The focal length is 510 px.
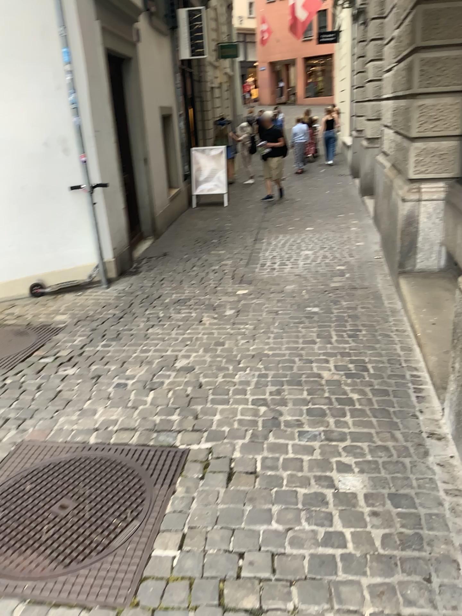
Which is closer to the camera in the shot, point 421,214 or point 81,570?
point 81,570

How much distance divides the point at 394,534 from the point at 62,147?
414cm

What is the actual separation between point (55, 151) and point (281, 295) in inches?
93.6

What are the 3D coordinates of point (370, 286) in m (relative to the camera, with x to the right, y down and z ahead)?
(1.24, -0.13, 4.54)

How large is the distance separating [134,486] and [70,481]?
0.28 meters

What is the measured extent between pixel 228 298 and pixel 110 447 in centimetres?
226

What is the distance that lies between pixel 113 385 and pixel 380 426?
1469 mm

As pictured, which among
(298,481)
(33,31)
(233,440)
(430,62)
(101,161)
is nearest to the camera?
(298,481)

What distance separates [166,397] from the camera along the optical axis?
2750 mm

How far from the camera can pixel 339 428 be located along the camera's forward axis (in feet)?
7.76

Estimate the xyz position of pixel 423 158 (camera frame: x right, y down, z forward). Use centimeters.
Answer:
(149, -110, 395)

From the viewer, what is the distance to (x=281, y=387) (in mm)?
2803

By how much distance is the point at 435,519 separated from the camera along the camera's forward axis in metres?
1.78

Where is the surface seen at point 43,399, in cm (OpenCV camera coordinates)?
(-102, 53, 279)

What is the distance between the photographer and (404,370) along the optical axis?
292 centimetres

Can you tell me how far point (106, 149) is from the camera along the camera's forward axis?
4.89 meters

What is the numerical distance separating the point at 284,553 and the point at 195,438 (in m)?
0.79

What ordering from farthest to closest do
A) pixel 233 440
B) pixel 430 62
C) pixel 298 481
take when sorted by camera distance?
1. pixel 430 62
2. pixel 233 440
3. pixel 298 481

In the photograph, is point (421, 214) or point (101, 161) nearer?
point (421, 214)

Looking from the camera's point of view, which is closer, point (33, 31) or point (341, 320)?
point (341, 320)

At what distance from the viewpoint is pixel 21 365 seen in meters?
3.25

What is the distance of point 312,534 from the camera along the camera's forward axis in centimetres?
173

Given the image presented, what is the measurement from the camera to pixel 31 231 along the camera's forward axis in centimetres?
461
